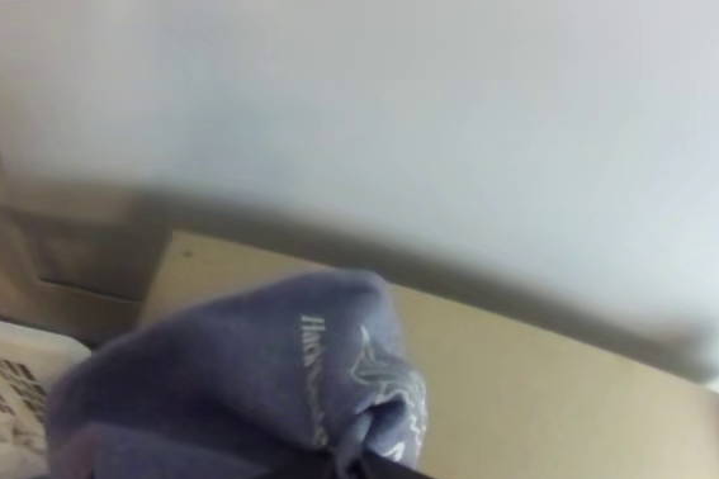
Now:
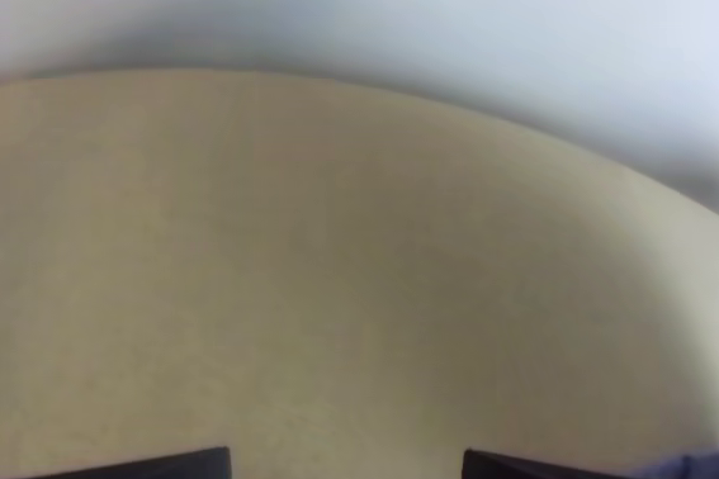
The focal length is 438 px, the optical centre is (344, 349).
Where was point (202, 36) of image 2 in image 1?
[367, 225]
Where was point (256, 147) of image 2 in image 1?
[458, 367]
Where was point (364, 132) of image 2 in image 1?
[509, 357]
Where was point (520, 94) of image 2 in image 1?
[568, 295]
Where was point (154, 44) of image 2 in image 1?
[323, 219]
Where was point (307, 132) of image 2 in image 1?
[482, 357]
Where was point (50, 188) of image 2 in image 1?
hidden
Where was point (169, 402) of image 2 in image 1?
out of view
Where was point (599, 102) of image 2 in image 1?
[617, 300]
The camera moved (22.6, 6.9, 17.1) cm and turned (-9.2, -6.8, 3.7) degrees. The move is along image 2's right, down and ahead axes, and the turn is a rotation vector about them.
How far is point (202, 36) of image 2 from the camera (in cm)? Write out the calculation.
Match in image 1: (367, 225)
Lens distortion: too large to triangulate
Depth by eye ≈ 34.7 cm
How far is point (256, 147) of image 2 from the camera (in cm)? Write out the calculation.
Match in image 1: (458, 367)
Lens distortion: too large to triangulate
Depth by eye ≈ 25.6 cm
